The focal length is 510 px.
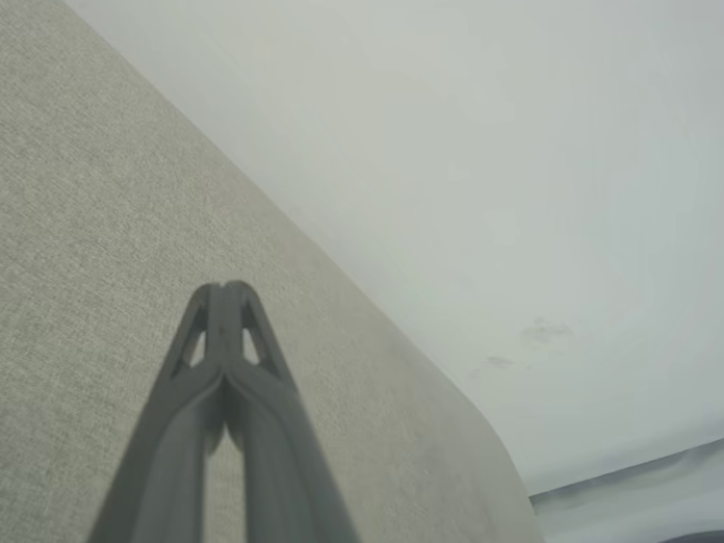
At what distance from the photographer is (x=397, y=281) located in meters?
0.81

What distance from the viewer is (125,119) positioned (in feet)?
1.01

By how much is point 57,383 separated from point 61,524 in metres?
0.05

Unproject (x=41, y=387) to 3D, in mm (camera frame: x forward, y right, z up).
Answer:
(168, -117, -43)

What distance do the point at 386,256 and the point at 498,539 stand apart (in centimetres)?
40.5

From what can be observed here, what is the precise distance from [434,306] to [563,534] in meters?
0.61

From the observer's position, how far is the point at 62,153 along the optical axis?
0.776 ft

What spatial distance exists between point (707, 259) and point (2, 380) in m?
0.93

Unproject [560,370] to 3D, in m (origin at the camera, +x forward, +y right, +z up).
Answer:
(0.991, 0.338, -0.173)

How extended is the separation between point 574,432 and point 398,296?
1.748ft

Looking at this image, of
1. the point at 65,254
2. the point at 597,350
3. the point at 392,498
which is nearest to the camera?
the point at 65,254

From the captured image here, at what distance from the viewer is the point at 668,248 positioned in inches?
32.82

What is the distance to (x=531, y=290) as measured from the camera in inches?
33.75

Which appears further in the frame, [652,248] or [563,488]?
[563,488]

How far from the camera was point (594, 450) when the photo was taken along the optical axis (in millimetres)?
1165

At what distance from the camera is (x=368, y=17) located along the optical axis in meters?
0.56

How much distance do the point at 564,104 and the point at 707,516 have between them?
0.80 m

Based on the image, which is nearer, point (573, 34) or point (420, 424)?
point (420, 424)

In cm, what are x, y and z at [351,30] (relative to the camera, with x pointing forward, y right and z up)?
(56.7, -1.3, 26.6)

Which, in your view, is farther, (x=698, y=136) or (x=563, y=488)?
(x=563, y=488)

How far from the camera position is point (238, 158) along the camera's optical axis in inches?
25.24

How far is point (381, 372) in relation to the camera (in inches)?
17.08

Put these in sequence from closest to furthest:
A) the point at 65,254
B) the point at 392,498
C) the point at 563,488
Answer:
the point at 65,254, the point at 392,498, the point at 563,488
